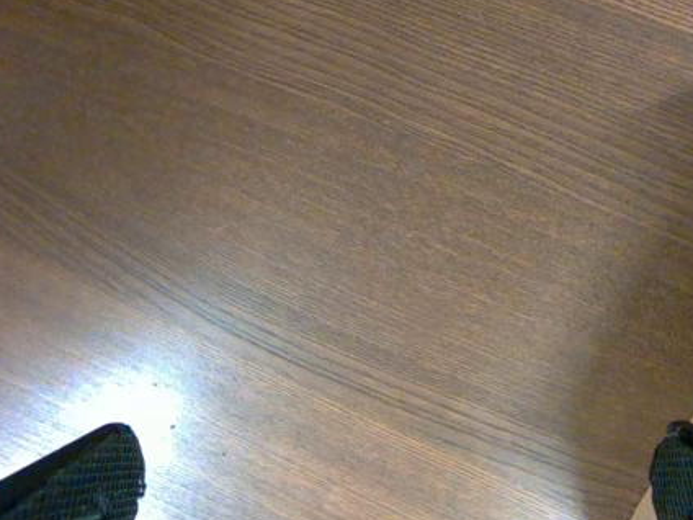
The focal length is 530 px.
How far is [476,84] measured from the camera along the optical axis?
0.303m

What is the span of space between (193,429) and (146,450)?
4.3 cm

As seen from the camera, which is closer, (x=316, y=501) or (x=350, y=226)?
(x=350, y=226)

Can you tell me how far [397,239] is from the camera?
1.071 ft

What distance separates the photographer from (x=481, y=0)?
296 mm

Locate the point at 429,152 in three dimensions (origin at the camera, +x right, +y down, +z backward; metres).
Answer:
(0.050, -0.064, -0.315)

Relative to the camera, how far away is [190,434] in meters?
0.385

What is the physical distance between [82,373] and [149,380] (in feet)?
0.178

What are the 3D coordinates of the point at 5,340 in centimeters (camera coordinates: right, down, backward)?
(-25.0, 6.0, -42.0)

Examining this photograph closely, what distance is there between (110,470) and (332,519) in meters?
0.308

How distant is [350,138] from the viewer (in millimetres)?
327

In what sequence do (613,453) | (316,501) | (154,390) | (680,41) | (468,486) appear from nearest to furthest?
(680,41) → (613,453) → (468,486) → (316,501) → (154,390)

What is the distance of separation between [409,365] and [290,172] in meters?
0.143

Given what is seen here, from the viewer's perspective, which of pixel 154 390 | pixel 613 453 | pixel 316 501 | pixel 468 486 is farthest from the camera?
pixel 154 390

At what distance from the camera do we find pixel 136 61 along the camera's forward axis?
1.190ft

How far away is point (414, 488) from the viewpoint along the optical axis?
0.342 metres

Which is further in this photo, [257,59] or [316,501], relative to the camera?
[316,501]

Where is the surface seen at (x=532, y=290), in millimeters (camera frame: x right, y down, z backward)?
(111, 18, -307)

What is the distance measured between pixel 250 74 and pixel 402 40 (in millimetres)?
98

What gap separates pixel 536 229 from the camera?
11.88 inches

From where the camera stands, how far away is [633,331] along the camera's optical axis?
29.2 cm

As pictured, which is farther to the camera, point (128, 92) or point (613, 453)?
point (128, 92)

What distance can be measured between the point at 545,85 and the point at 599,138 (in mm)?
43
